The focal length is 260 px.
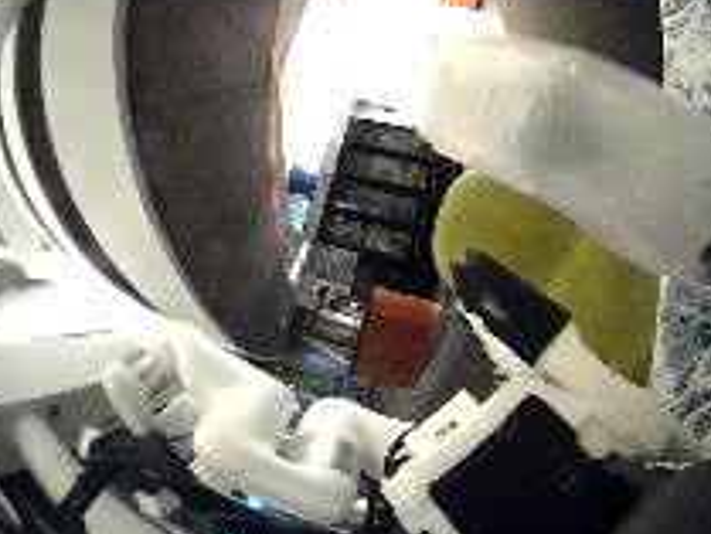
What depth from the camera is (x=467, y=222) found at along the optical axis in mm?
673

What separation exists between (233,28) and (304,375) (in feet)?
20.113

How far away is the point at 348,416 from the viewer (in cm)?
32.4

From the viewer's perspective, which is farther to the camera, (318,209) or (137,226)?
(318,209)

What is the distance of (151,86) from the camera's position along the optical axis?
101.6 centimetres

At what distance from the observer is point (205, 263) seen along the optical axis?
7.462 ft

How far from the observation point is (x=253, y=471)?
0.218 metres

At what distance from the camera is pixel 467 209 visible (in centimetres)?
66.2

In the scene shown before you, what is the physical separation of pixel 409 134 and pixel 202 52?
280.7 centimetres

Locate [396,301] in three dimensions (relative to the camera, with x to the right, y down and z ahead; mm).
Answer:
(454, 383, 2858)

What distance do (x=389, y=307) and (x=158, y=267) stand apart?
2323mm

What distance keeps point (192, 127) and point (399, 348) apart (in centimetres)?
288.0

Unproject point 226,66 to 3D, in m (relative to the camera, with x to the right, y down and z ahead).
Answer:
(-1.013, -1.541, 1.508)

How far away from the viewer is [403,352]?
112.53 inches

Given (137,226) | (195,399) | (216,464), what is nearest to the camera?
(216,464)

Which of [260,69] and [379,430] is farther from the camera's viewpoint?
[260,69]

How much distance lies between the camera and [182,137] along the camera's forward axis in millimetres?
1454

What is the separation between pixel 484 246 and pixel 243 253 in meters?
2.808

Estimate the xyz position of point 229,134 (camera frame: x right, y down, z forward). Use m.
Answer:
(-1.107, -1.146, 1.938)

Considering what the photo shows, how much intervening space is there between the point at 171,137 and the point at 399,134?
2906mm

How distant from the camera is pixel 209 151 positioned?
1.785 m

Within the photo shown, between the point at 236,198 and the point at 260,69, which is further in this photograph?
the point at 236,198

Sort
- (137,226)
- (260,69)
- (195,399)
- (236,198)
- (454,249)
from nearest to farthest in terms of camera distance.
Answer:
(195,399) → (454,249) → (137,226) → (260,69) → (236,198)
